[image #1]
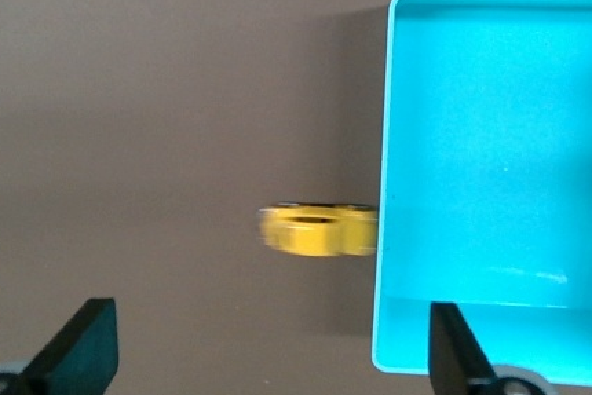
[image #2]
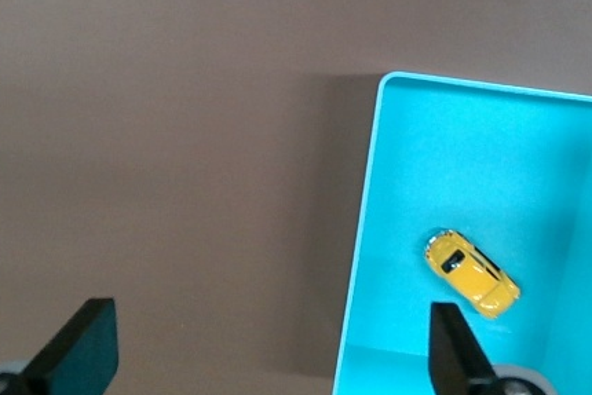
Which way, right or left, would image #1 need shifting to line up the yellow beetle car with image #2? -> right
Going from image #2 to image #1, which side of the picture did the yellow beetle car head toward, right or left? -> left
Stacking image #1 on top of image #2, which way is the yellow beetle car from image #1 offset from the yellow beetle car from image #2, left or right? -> left
